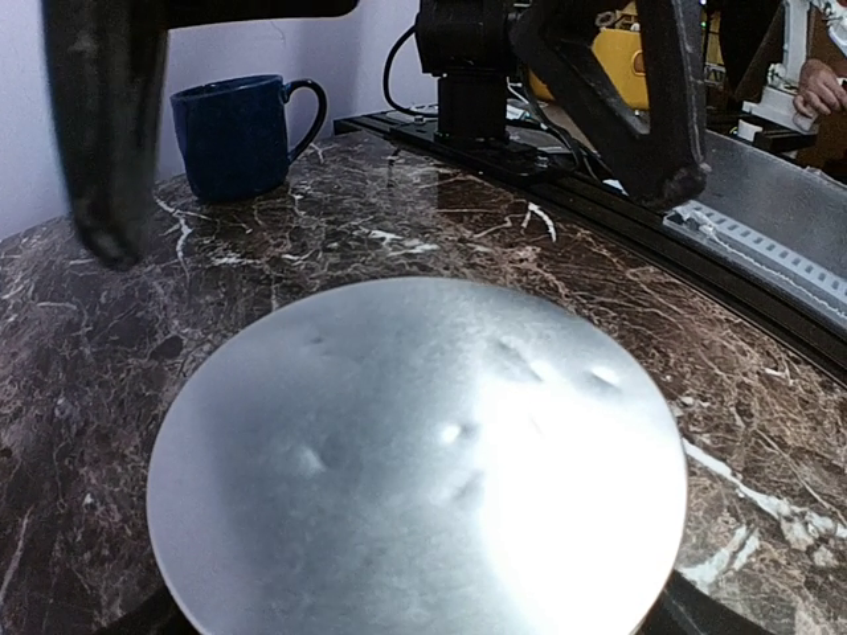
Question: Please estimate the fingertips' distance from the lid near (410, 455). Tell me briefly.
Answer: The lid near (410, 455) sits 4.8 cm from the gripper's fingertips.

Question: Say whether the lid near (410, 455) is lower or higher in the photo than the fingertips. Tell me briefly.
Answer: In the photo, the lid near (410, 455) appears higher than the fingertips.

